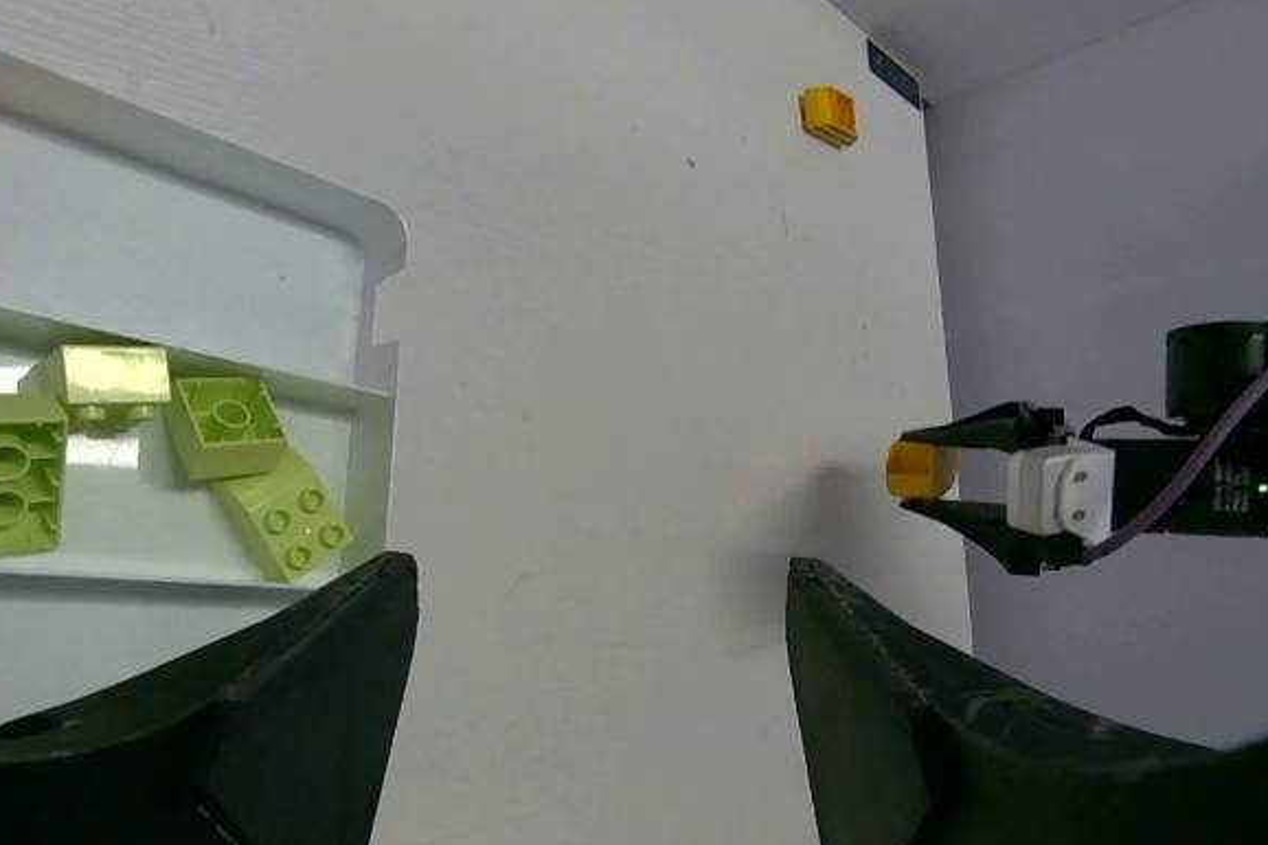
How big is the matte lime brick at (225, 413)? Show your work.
Actual size ~ 3.7 cm
Edge pixels: (222, 378), (231, 477)
Size in the image = sqrt((231 - 222)**2 + (477 - 378)**2) = 99 px
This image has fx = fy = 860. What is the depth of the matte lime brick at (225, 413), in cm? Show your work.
Depth = focal length * actual size / size in the image = 860 * 3.7 / 99 = 32.1 cm
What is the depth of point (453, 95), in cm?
43.6
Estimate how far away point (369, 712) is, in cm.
12.3
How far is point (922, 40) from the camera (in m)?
0.817
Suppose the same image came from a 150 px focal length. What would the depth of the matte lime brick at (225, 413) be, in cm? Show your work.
Depth = focal length * actual size / size in the image = 150 * 3.7 / 99 = 5.6 cm
